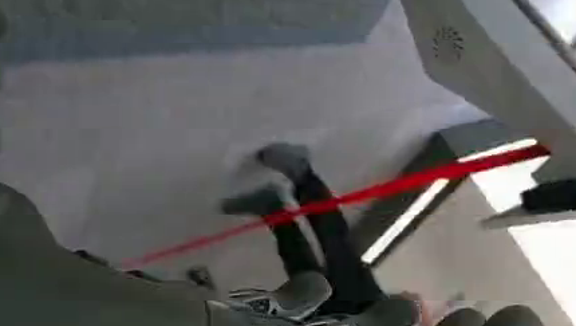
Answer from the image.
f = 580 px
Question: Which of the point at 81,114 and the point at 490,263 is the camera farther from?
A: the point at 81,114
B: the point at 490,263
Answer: B

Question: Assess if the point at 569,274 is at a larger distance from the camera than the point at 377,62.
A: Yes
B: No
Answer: A

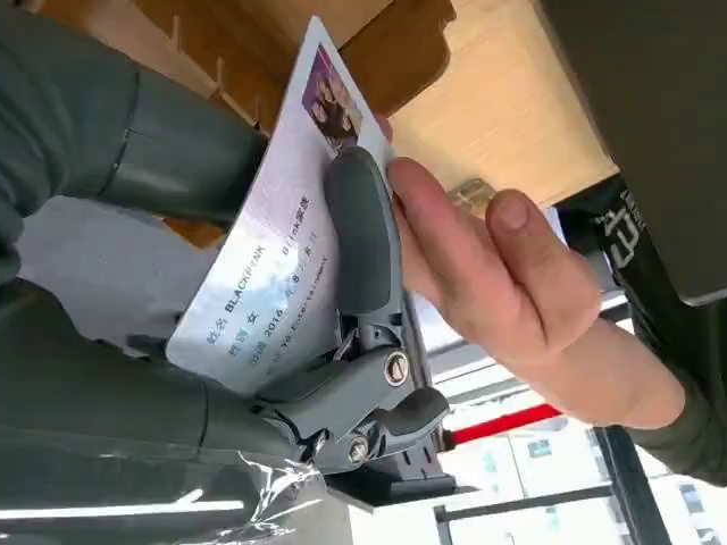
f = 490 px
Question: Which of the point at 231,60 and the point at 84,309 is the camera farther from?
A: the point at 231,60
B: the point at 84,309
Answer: B

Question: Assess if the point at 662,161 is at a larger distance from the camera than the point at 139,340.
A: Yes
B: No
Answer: B

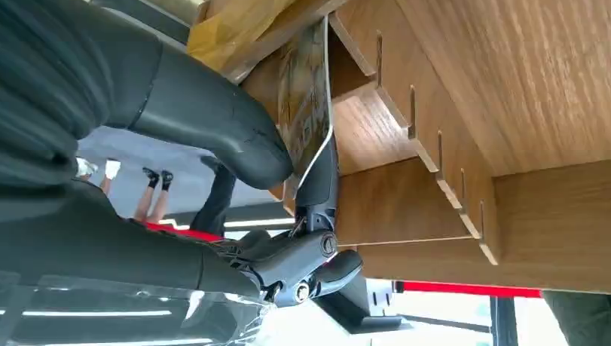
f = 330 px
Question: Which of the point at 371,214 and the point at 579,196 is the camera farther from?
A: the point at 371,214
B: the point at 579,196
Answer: A

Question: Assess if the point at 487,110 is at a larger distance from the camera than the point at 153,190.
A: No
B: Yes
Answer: A

